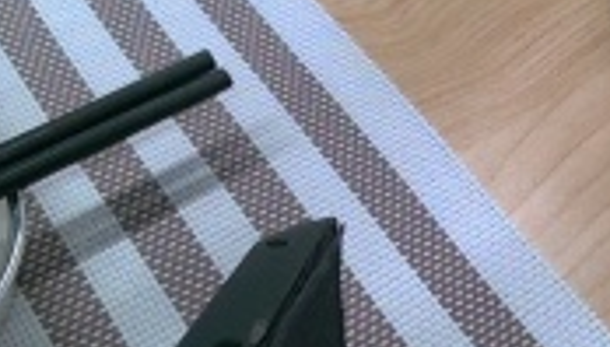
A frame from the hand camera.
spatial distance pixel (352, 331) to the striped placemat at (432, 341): 0.017 m
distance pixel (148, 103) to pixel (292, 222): 0.038 m
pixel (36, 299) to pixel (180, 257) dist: 0.028 m
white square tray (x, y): not in the image
